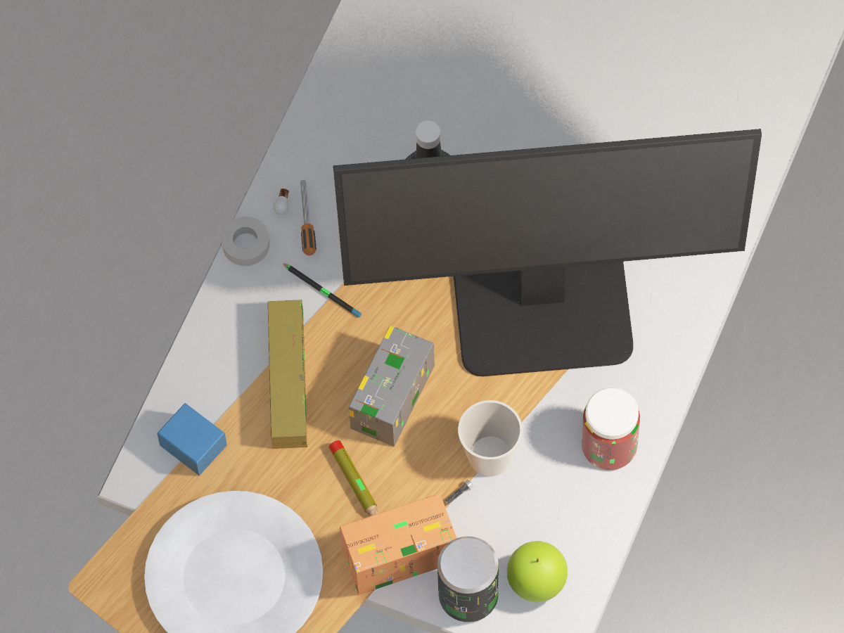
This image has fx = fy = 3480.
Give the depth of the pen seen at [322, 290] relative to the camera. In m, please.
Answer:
Roughly 4.48 m.
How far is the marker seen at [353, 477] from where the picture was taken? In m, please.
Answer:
Roughly 4.36 m.
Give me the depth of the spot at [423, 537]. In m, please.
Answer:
Roughly 4.26 m.
